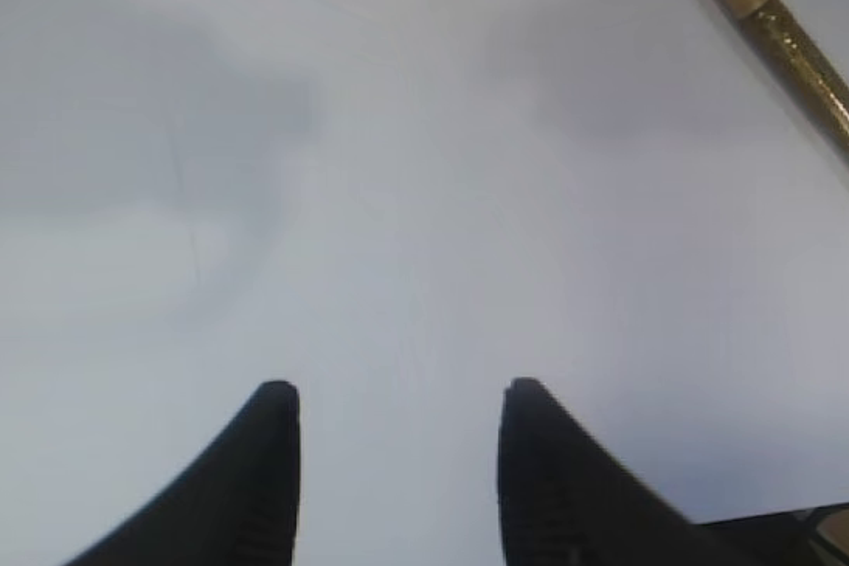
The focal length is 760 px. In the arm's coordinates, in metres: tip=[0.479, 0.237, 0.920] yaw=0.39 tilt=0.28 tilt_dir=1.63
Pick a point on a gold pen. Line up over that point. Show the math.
Gold pen: at (765, 20)
Where the gripper would land: (355, 280)
Offset right in the image ≈ 0.132 m
Offset up in the image ≈ 0.087 m
Image right, in the arm's axes = (cos(yaw), sin(yaw)) = (cos(0.39), sin(0.39)) = (0.925, 0.380)
Image up, in the arm's axes = (-sin(yaw), cos(yaw)) = (-0.380, 0.925)
Move = offset right * image right + offset up * image up = 0.132 * (0.925, 0.380) + 0.087 * (-0.380, 0.925) = (0.089, 0.131) m
New position = tip + move = (0.479, 0.237) + (0.089, 0.131) = (0.568, 0.368) m
Length of the move = sqrt(0.089^2 + 0.131^2) = 0.158 m
Lined up to begin with (within 0.02 m)? 0.158 >= 0.02, so no
